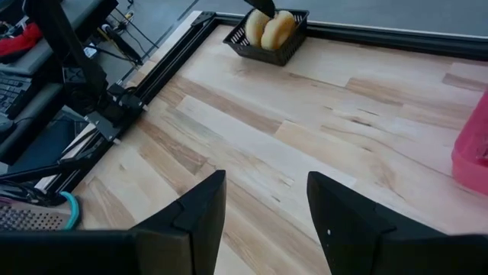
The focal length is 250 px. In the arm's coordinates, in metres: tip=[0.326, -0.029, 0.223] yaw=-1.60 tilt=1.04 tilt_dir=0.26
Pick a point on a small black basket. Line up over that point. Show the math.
Small black basket: pixel (277, 56)
Going straight down, the gripper lands at: (346, 263)
Gap right in the picture ≈ -0.042 m
Gap up in the picture ≈ 0.359 m
Picture right, in the arm's axes = (cos(yaw), sin(yaw)) = (cos(-1.60), sin(-1.60)) = (-0.029, -1.000)
Picture up, in the arm's axes = (-sin(yaw), cos(yaw)) = (1.000, -0.029)
Move = gap right × picture right + gap up × picture up = -0.042 × (-0.029, -1.000) + 0.359 × (1.000, -0.029) = (0.360, 0.032) m
Target = tip + move = (0.326, -0.029) + (0.360, 0.032) = (0.686, 0.003) m
Length of the move = √(0.360² + 0.032²) = 0.361 m
Lined up already (within 0.02 m)? 0.361 ≥ 0.02, so no
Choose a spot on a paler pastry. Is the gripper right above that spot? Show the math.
Paler pastry: pixel (280, 26)
Going straight down, the gripper lands at: (346, 263)
Gap right in the picture ≈ -0.021 m
Gap up in the picture ≈ 0.395 m
Picture right, in the arm's axes = (cos(yaw), sin(yaw)) = (cos(-1.60), sin(-1.60)) = (-0.029, -1.000)
Picture up, in the arm's axes = (-sin(yaw), cos(yaw)) = (1.000, -0.029)
Move = gap right × picture right + gap up × picture up = -0.021 × (-0.029, -1.000) + 0.395 × (1.000, -0.029) = (0.396, 0.010) m
Target = tip + move = (0.326, -0.029) + (0.396, 0.010) = (0.722, -0.019) m
Length of the move = √(0.396² + 0.010²) = 0.396 m
Lined up (within 0.02 m)? 0.396 ≥ 0.02, so no
